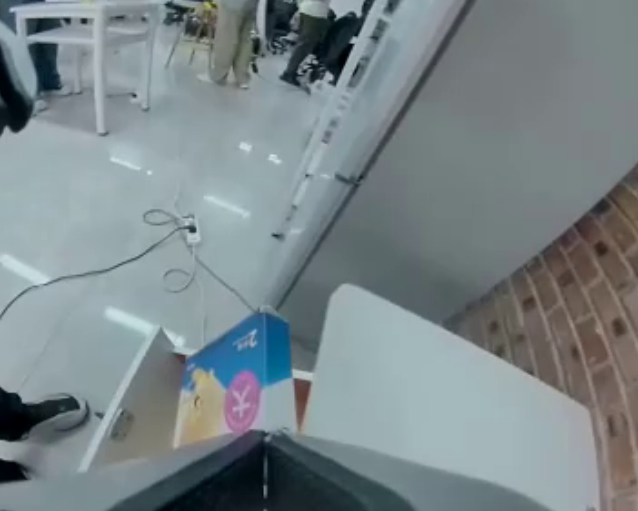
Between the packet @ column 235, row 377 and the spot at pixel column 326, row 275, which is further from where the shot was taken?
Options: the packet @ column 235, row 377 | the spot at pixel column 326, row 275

the spot at pixel column 326, row 275

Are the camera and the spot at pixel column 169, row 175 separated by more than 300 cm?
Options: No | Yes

No

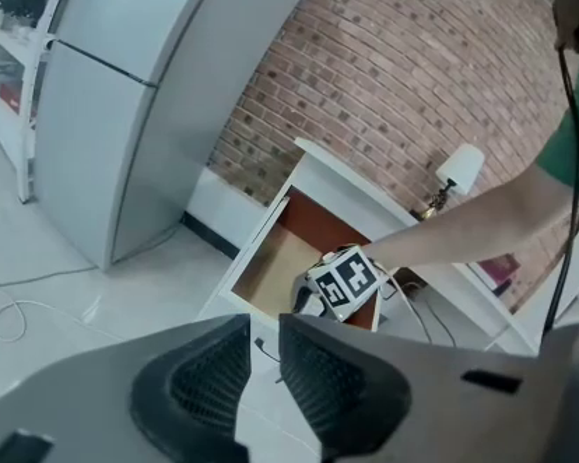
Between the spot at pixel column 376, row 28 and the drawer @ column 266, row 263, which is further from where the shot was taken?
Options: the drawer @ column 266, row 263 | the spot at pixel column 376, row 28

the spot at pixel column 376, row 28

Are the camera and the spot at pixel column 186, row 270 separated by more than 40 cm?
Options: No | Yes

Yes

